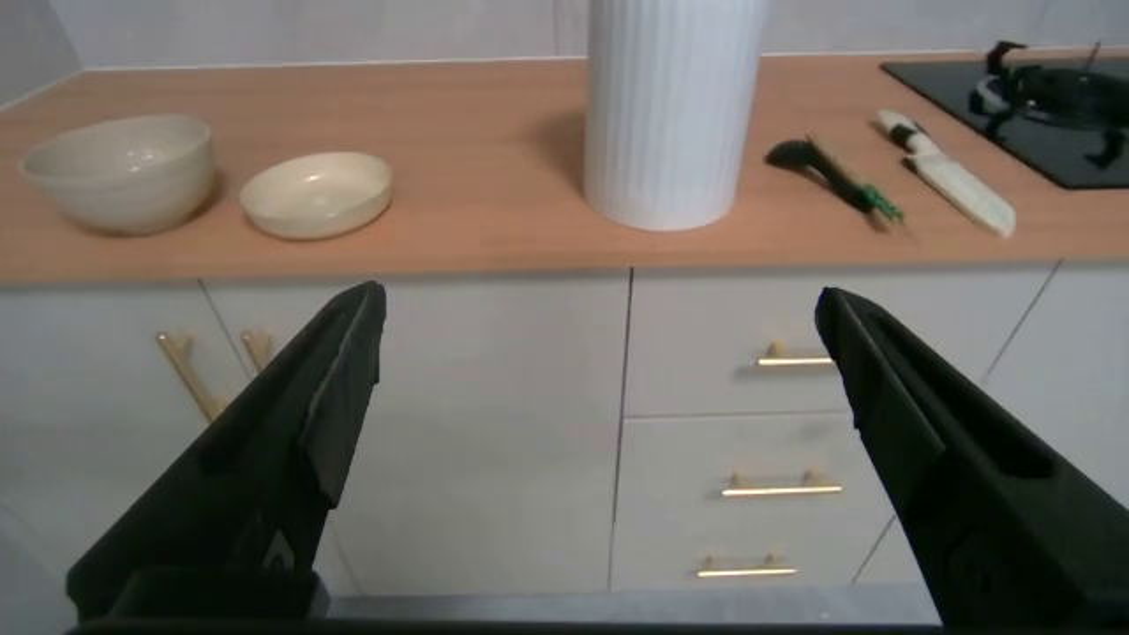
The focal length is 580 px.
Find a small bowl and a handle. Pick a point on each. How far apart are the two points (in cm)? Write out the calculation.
Small bowl: pixel (320, 194), depth ≈ 54.2 cm
Handle: pixel (173, 344), depth ≈ 52.3 cm
Offset across the image ≈ 19.0 cm
Depth offset = 54.2 - 52.3 = 1.9 cm
Distance = sqrt(offset across the image^2 + depth offset^2) = sqrt(19.0^2 + 1.9^2) = 19.1 cm
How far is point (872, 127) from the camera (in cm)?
66.0
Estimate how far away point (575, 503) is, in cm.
72.6
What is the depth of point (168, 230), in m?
0.497
